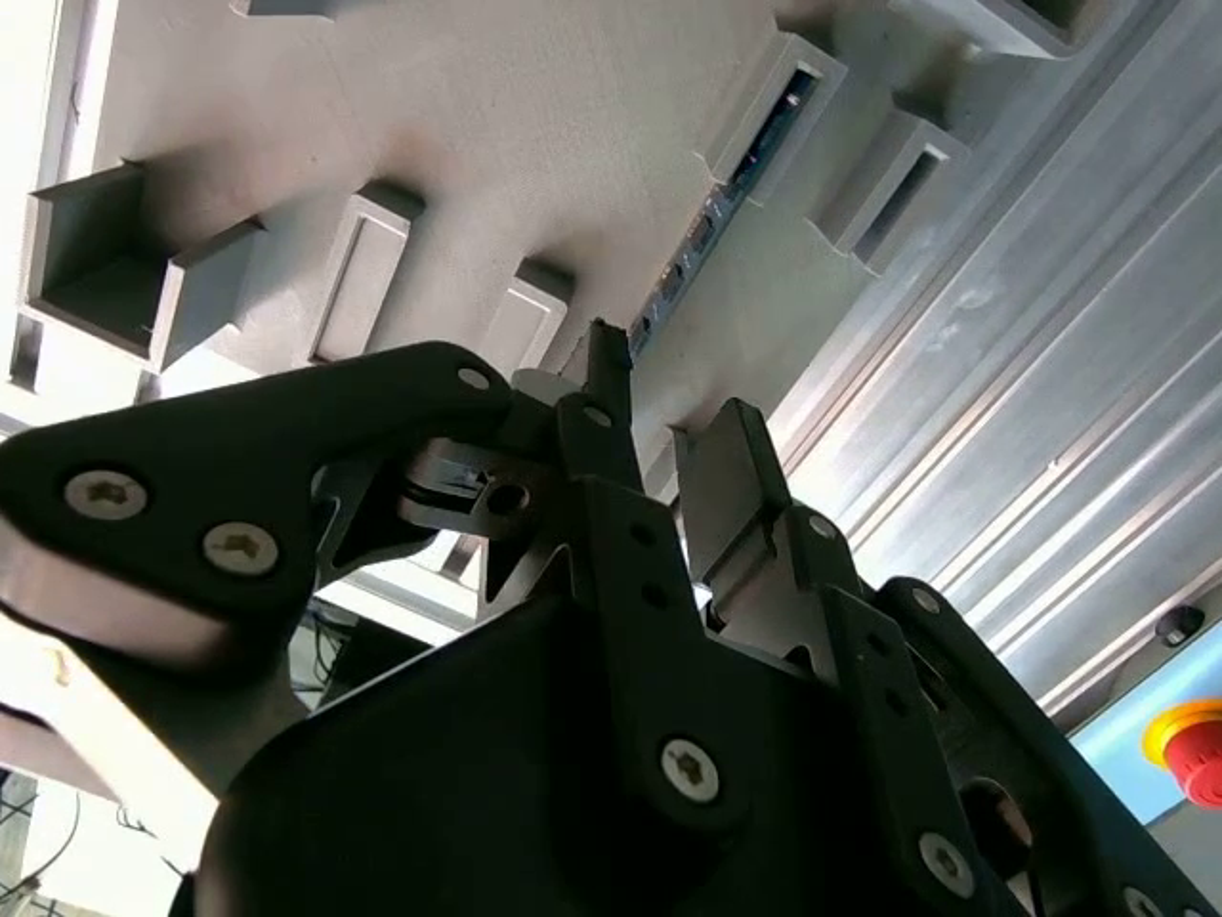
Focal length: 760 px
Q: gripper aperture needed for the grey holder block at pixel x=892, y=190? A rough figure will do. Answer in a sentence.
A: Side to side, the width of the grey holder block at pixel x=892, y=190 is about 22 millimetres.
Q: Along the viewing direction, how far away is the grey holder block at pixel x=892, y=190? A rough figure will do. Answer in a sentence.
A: Along the camera's viewing axis, the grey holder block at pixel x=892, y=190 is 183 millimetres out.
